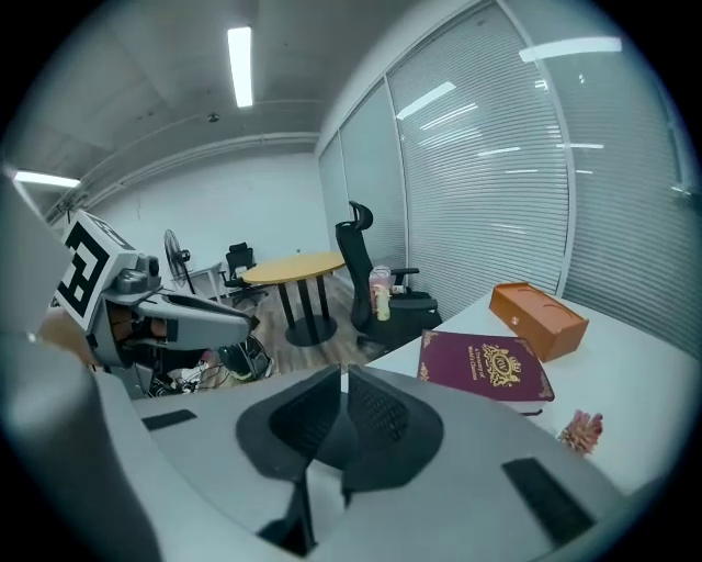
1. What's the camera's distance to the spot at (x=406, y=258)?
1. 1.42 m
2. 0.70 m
1. 1.42 m
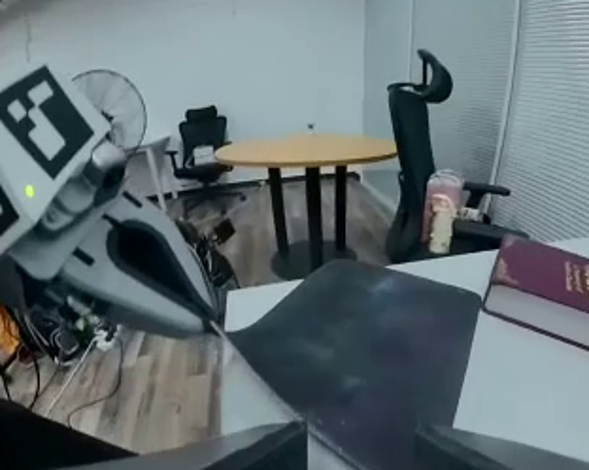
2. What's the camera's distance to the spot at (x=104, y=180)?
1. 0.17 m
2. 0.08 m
1. 0.17 m
